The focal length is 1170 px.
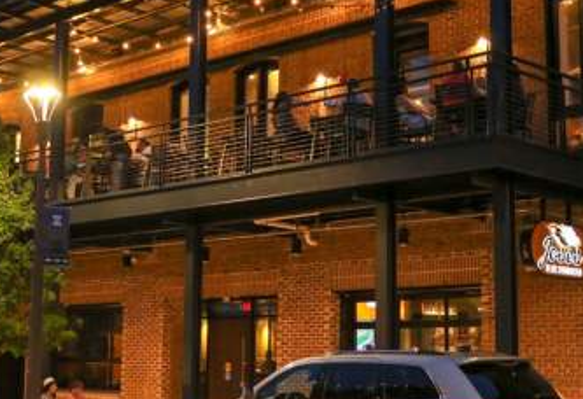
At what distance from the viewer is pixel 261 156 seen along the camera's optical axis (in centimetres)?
1822

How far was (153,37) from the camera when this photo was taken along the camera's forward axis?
2461 cm

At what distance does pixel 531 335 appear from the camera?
57.7 ft

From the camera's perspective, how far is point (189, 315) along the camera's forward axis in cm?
1843

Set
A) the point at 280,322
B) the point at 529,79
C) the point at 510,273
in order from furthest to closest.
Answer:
the point at 280,322 > the point at 529,79 > the point at 510,273

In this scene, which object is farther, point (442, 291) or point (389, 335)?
point (442, 291)

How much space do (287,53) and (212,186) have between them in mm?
5462

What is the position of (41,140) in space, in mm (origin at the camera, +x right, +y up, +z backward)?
(-3850, 902, -17738)

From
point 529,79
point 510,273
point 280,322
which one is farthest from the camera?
point 280,322

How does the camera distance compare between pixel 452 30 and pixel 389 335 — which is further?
pixel 452 30

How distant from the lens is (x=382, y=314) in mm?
15869

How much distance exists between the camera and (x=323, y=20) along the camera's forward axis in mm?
21524

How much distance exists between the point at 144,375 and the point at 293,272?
448 cm

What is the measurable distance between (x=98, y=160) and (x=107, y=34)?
464 centimetres

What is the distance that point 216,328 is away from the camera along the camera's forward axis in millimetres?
23281

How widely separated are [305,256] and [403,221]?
2.44m

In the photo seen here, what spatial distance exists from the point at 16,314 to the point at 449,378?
1021cm

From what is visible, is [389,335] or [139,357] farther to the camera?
[139,357]

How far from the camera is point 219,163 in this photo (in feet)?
62.0

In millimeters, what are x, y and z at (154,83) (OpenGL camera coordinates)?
(-2925, 2496, -24838)

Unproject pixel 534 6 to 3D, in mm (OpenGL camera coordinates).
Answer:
(3749, 2989, -18235)

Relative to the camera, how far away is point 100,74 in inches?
1025

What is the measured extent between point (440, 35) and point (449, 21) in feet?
0.89
